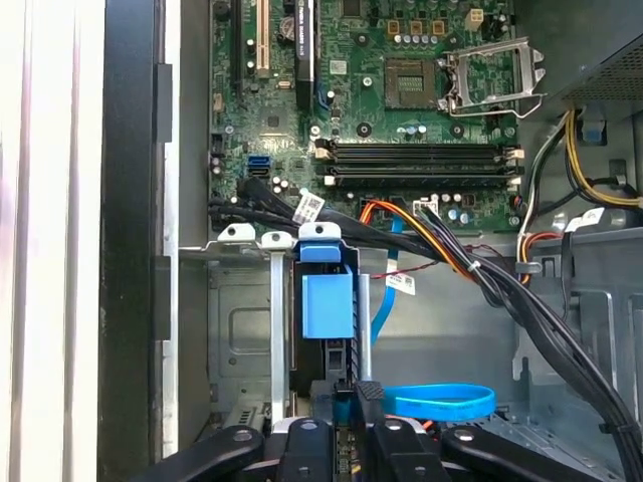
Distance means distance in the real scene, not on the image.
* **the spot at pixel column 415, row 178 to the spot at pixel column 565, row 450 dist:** 8.2 inches
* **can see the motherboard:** YES
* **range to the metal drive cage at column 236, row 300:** 12.4 inches
